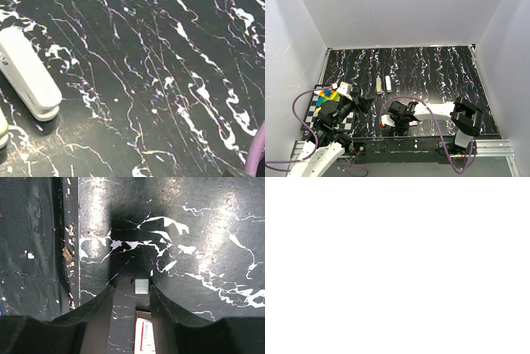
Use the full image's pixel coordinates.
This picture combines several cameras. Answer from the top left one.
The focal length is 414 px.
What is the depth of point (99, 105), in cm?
49.2
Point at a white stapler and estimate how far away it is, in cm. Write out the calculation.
Location: (27, 73)
Opposite edges: (0, 32), (53, 118)
Apparent size = sqrt((53 - 0)**2 + (118 - 32)**2) = 101 px
Physical size ~ 11.0 cm
Distance = focal length * physical size / apparent size = 414 * 11.0 / 101 = 45.1 cm
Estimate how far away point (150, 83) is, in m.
0.53
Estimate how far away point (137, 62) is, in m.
0.54
